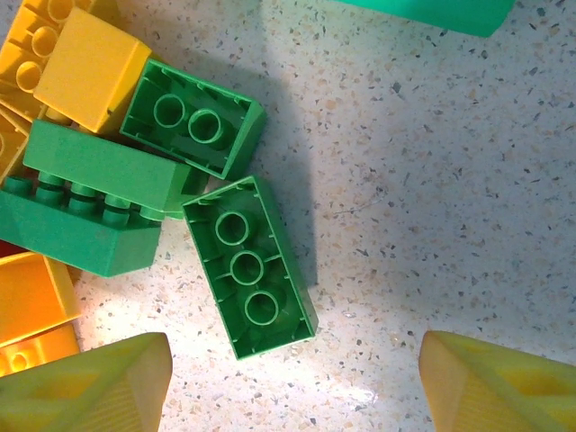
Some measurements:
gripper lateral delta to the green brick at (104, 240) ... left by 0.071 meters
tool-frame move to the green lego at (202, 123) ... left by 0.036 meters, up by 0.045 meters, forward by 0.072 meters
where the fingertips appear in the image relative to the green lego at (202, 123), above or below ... below
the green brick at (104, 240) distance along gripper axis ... 0.047 meters
